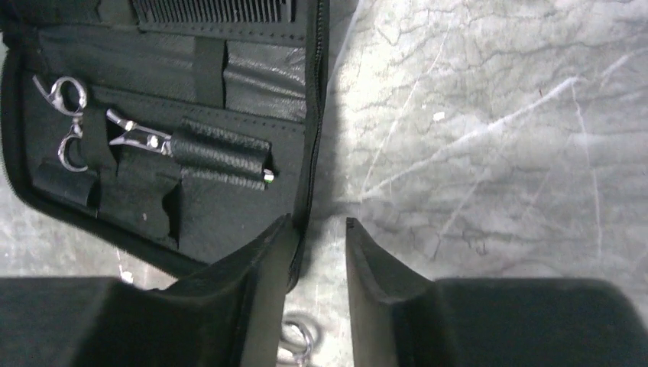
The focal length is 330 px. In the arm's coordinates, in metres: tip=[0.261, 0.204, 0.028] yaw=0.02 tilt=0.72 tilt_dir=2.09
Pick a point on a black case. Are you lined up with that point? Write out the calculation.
Black case: pixel (215, 63)
Going straight down, the gripper lands at: (331, 212)
Error right in the image ≈ -0.054 m
Error up in the image ≈ 0.070 m
Image right, in the arm's axes = (cos(yaw), sin(yaw)) = (cos(0.02), sin(0.02)) = (1.000, 0.020)
Image up, in the arm's axes = (-sin(yaw), cos(yaw)) = (-0.020, 1.000)
Move = error right · image right + error up · image up = -0.054 · (1.000, 0.020) + 0.070 · (-0.020, 1.000) = (-0.055, 0.069) m
New position = tip + move = (0.261, 0.204) + (-0.055, 0.069) = (0.206, 0.273) m
Length of the move = √((-0.055)² + 0.069²) = 0.088 m
Lined up (within 0.02 m)? 0.088 ≥ 0.02, so no
